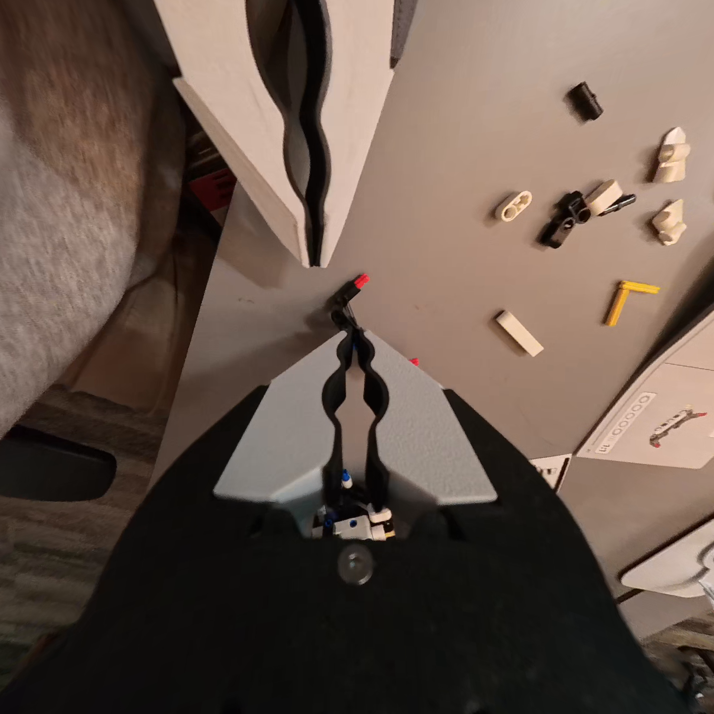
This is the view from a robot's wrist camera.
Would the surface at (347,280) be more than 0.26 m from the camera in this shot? nope
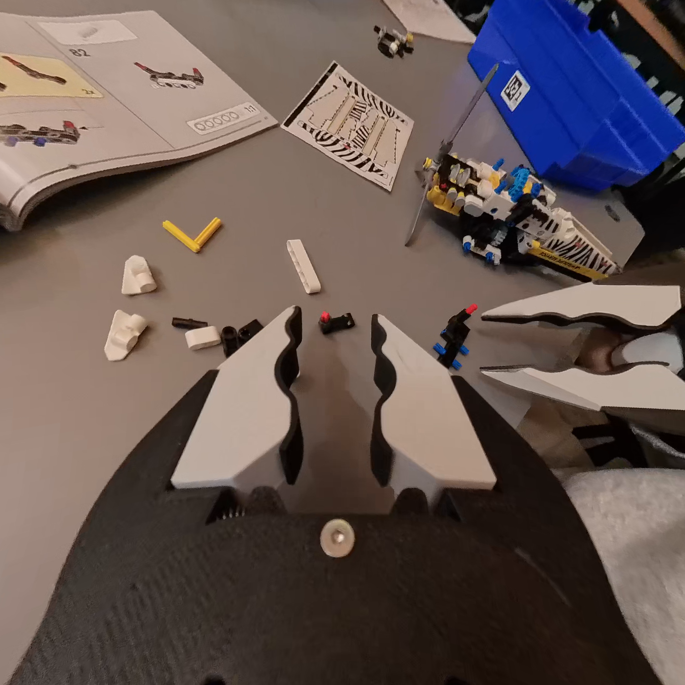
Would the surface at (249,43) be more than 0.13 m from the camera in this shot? yep
